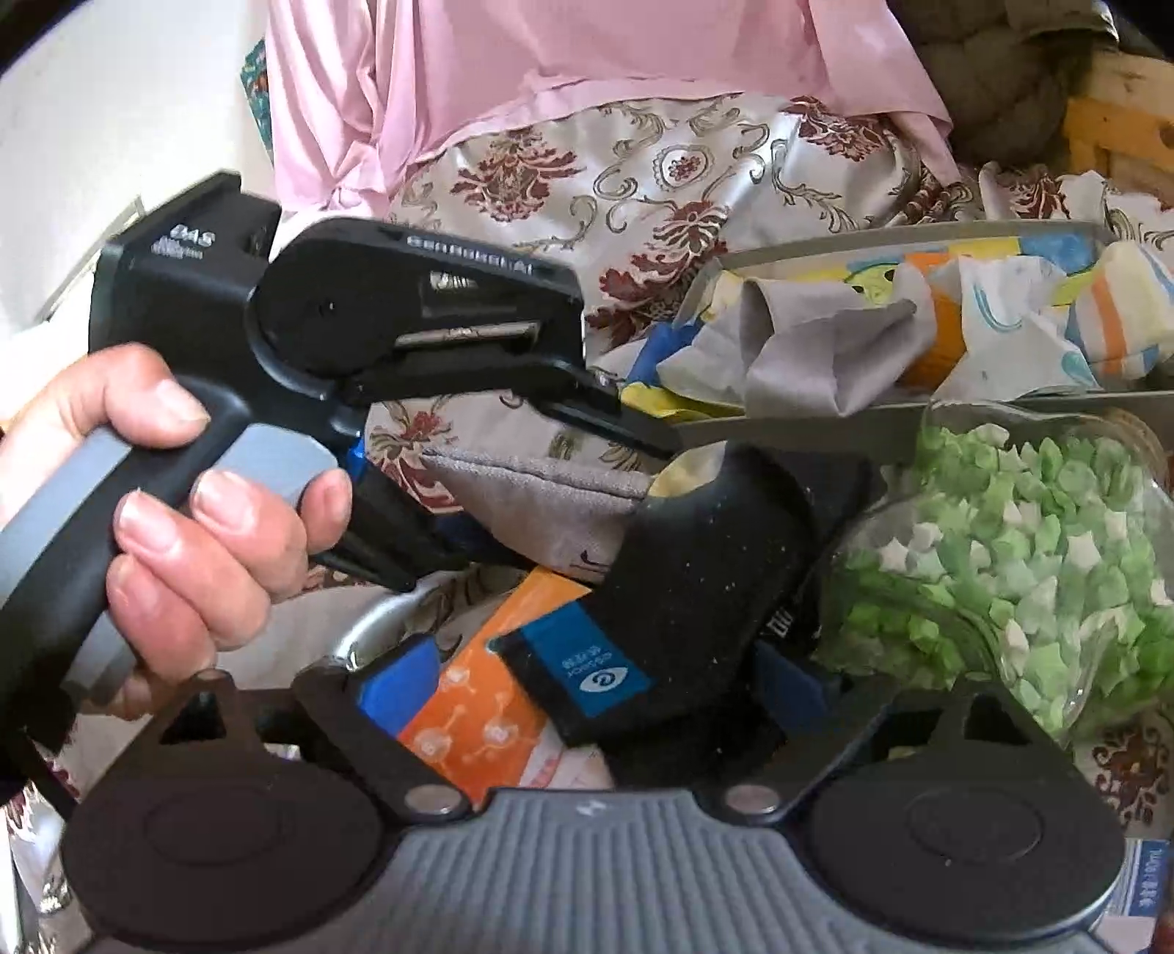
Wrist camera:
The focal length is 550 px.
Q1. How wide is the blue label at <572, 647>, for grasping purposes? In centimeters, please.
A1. 2.0 centimeters

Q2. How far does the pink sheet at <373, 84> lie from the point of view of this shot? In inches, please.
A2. 27.5 inches

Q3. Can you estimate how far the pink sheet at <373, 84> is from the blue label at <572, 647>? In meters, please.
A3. 1.046 meters

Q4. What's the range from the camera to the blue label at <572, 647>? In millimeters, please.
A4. 167 millimeters

